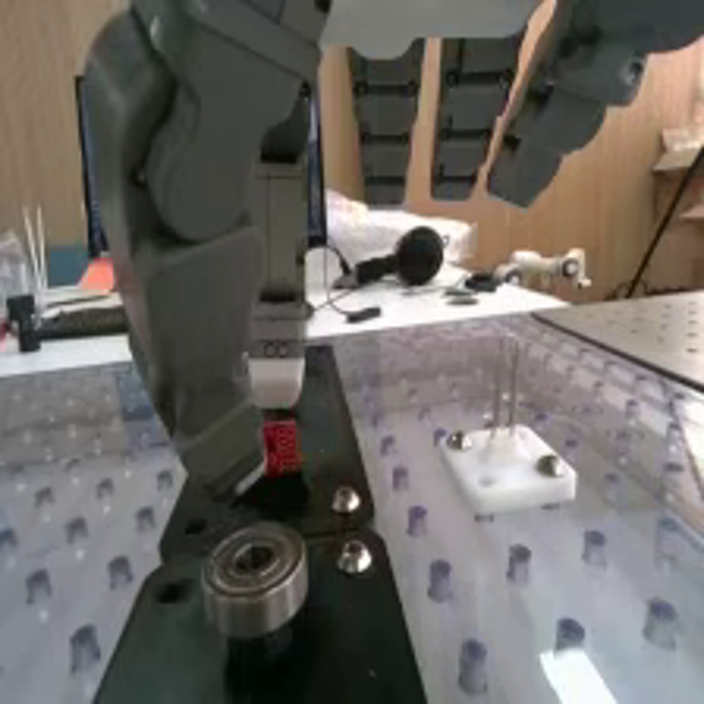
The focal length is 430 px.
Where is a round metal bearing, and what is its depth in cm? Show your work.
Position in the image: (256, 579)
Edge pixels: (202, 581), (306, 581)
Size in the image = 306 - 202 = 104 px
Physical size ~ 2.2 cm
Distance from the camera = focal length * physical size / size in the image = 430 * 2.2 / 104 = 9.1 cm
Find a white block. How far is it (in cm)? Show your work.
Position in the image: (507, 469)
Edge pixels: (454, 476), (562, 460)
Size in the image = sqrt((562 - 454)**2 + (476 - 460)**2) = 109 px
Physical size ~ 3.8 cm
Distance from the camera = focal length * physical size / size in the image = 430 * 3.8 / 109 = 15.0 cm
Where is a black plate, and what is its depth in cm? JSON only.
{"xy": [353, 630], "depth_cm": 9.9}
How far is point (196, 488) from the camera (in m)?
0.16
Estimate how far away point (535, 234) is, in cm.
267.9
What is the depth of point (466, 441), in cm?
17.2
